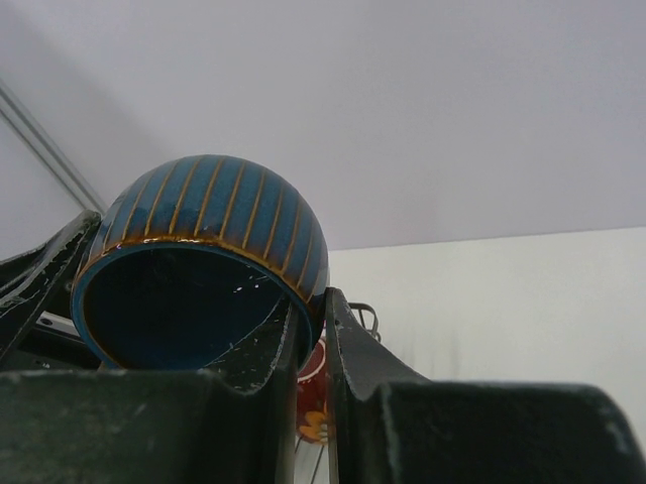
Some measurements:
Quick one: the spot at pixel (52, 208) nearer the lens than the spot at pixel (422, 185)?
no
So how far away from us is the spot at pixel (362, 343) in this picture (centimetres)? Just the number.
9.4
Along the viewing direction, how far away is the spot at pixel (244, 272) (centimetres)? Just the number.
17.1
